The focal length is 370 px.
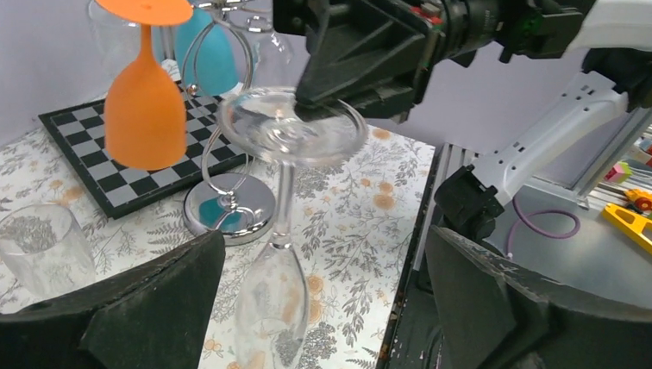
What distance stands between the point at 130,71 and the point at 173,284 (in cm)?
31.7

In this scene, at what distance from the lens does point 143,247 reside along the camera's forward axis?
1.747 feet

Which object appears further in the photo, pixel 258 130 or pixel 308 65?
pixel 308 65

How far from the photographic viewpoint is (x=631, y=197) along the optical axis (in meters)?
0.77

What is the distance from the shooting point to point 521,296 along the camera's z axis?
0.250ft

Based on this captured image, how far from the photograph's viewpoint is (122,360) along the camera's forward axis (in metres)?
0.08

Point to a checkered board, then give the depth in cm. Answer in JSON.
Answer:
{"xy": [123, 180], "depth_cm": 58.8}

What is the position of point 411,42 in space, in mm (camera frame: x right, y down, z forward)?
(46, -77, 200)

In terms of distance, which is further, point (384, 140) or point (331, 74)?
point (384, 140)

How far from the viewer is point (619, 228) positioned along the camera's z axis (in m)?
0.71

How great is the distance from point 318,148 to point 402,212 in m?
0.52

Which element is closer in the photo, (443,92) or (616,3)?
(616,3)

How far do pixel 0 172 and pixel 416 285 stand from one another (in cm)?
68.0

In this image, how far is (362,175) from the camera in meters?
0.72

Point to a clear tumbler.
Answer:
[45,247]

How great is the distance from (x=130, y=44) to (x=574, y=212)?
80.7 centimetres

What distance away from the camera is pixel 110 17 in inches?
14.88

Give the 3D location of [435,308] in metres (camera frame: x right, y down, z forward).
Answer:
(0.156, 0.176, 0.521)

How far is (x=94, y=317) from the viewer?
67 millimetres
